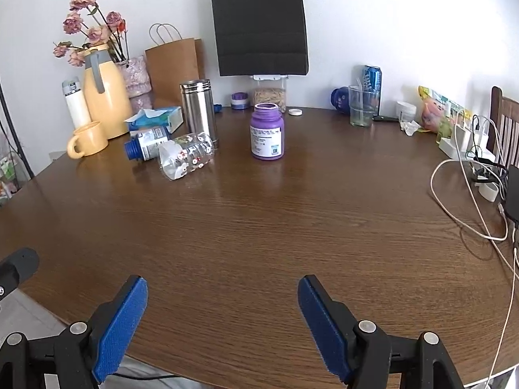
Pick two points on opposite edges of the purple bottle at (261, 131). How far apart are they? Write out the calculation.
Actual size ≈ 6.1 cm
Endpoints: (250, 131), (284, 131)
Size in the image = 284 - 250 = 34 px
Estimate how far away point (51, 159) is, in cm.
130.2
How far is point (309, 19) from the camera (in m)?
0.54
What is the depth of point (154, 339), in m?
0.20
